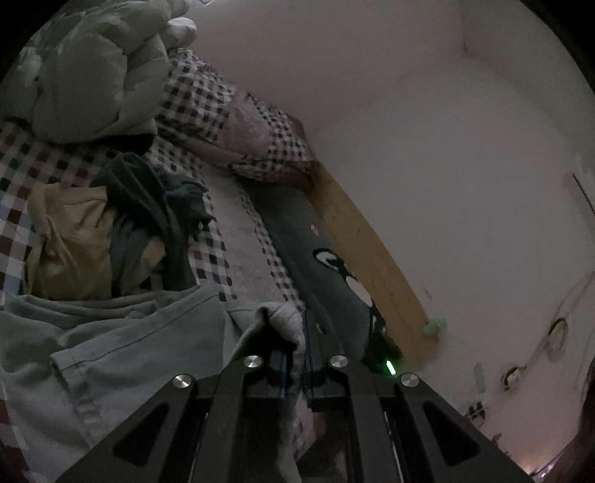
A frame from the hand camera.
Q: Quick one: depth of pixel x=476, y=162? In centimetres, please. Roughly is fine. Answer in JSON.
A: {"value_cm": 93}
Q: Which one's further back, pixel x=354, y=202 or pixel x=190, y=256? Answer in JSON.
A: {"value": "pixel x=354, y=202"}
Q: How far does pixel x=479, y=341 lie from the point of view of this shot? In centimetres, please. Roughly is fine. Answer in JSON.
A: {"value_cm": 78}
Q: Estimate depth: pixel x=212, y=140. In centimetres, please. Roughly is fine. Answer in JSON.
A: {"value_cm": 70}
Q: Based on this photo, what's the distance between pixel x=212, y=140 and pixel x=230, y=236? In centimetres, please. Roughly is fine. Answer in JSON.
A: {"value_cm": 37}
